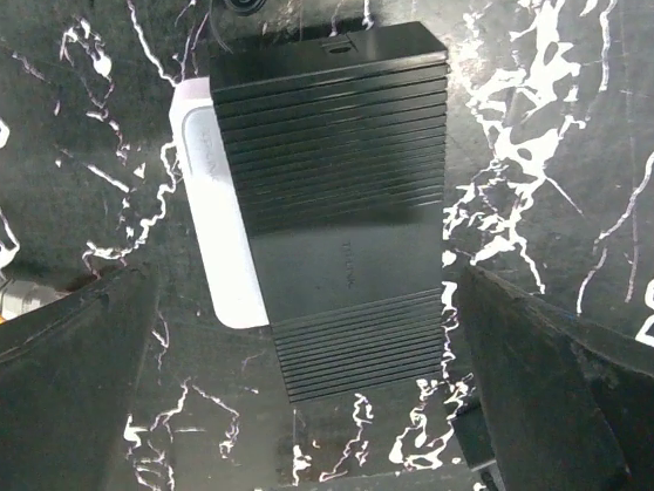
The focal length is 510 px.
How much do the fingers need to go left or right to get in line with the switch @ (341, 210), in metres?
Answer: Right 0.011 metres.
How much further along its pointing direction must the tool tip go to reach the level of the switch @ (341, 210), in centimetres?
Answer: About 2.1 centimetres.
